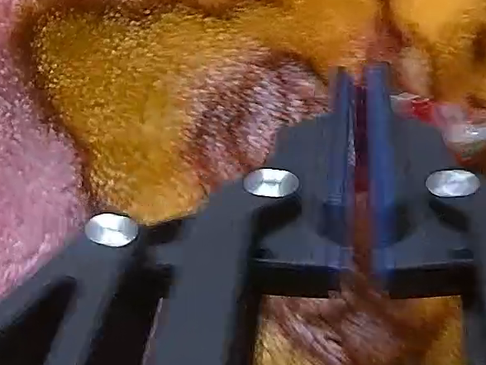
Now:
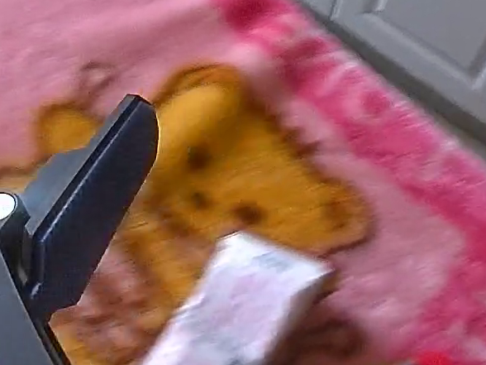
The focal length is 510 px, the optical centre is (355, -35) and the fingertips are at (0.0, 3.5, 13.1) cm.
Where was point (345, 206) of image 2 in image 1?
out of view
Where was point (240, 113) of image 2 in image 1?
out of view
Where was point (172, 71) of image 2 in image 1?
out of view
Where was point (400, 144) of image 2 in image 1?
out of view
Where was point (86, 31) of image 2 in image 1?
out of view
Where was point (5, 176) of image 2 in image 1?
[175, 10]
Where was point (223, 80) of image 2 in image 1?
out of view
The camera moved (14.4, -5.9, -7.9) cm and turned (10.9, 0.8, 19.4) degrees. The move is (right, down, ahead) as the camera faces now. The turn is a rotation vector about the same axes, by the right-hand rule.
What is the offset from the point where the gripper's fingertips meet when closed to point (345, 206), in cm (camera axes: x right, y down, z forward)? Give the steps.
Match in image 1: out of view, so can't triangulate
Depth ≈ 26.0 cm
Right of the camera ≈ -0.6 cm
Down from the camera ≈ 13.4 cm
From the fingertips = (right, down, depth) − fingertips = (-0.6, 13.4, 26.0) − (0.0, 3.5, 13.1) = (-0.6, 9.9, 12.9) cm
Would the fingertips close on that exact spot? no
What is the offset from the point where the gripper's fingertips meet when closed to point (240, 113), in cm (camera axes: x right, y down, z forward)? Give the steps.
Match in image 1: out of view, so can't triangulate
Depth ≈ 28.8 cm
Right of the camera ≈ -6.8 cm
Down from the camera ≈ 8.8 cm
From the fingertips = (right, down, depth) − fingertips = (-6.8, 8.8, 28.8) − (0.0, 3.5, 13.1) = (-6.8, 5.3, 15.7) cm
Would the fingertips close on that exact spot? no
